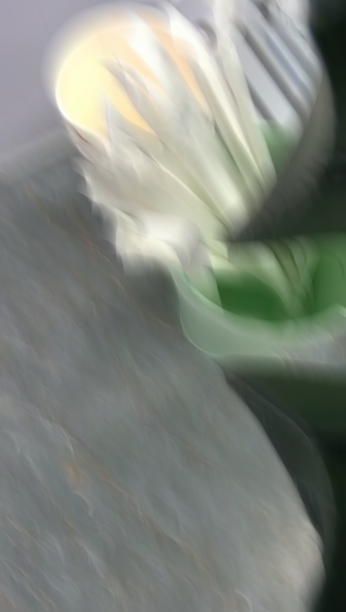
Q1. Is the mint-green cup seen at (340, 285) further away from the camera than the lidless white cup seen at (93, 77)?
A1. no

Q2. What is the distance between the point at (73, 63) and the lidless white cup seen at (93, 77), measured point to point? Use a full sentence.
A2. The estimated distance from the lidless white cup seen at (93, 77) to the point at (73, 63) is 2.0 cm.

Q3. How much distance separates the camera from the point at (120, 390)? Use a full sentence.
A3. The scene depth at the point at (120, 390) is 33.7 cm.

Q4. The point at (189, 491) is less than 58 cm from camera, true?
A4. yes

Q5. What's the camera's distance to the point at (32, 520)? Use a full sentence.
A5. The point at (32, 520) has a depth from the camera of 31.9 cm.

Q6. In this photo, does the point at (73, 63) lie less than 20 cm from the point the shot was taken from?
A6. no

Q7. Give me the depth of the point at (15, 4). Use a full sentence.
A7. Along the camera's viewing axis, the point at (15, 4) is 30.3 cm out.

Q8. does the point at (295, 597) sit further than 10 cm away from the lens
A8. yes

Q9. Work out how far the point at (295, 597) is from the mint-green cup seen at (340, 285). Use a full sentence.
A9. The vector from the point at (295, 597) to the mint-green cup seen at (340, 285) has a length of 23.2 cm.

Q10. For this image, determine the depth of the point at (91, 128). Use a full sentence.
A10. Seen from the camera, the point at (91, 128) lies at a depth of 26.6 cm.

